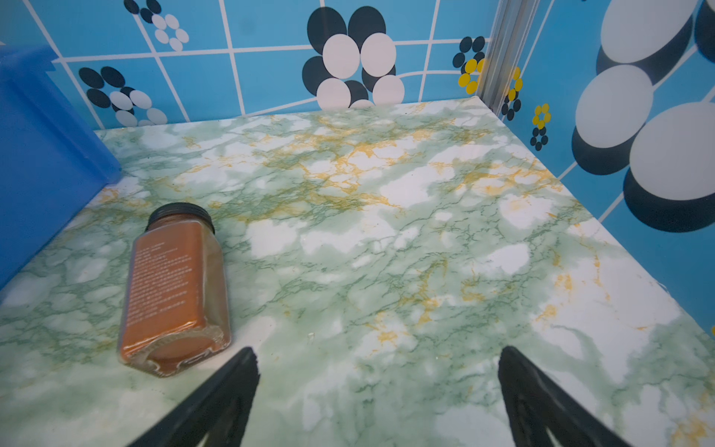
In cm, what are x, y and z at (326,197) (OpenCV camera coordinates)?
(-4.6, -1.9, 26.2)

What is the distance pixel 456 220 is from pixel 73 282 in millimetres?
323

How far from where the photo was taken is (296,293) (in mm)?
192

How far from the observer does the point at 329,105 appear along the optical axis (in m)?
0.433

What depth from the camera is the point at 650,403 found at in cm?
15.0

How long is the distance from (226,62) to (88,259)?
0.290 metres

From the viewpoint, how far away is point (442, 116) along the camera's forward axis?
1.239 feet

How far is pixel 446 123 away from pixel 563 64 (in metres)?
0.164

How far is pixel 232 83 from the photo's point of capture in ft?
1.253

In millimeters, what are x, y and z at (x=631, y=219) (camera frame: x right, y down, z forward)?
(288, 2, 276)

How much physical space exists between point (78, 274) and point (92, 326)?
0.055 m

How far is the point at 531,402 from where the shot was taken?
0.074 m

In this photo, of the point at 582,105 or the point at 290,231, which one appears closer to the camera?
the point at 290,231

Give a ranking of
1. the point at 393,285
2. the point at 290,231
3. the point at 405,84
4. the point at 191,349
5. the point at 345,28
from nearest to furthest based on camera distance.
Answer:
the point at 191,349
the point at 393,285
the point at 290,231
the point at 345,28
the point at 405,84

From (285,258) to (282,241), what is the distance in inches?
0.71

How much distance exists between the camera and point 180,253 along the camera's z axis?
16.1 centimetres

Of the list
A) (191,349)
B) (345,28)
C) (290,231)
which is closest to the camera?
(191,349)

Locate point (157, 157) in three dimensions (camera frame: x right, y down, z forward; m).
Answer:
(-0.259, -0.069, 0.303)

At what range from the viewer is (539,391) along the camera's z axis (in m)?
0.071

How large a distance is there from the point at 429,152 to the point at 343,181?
0.389 feet

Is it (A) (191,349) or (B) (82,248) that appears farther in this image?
(B) (82,248)

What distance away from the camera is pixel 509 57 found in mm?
420

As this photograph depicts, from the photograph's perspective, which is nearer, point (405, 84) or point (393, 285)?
point (393, 285)
